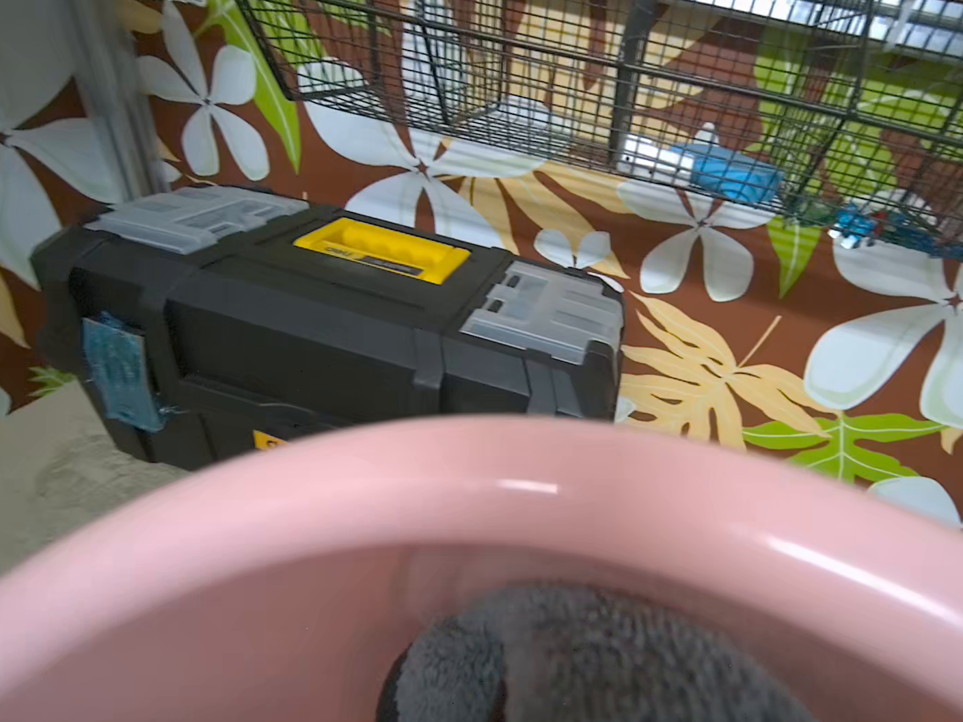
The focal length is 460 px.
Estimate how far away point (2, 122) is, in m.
0.400
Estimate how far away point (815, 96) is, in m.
0.355
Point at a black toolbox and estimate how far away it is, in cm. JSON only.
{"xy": [251, 321], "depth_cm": 28.5}
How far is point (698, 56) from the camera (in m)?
0.358
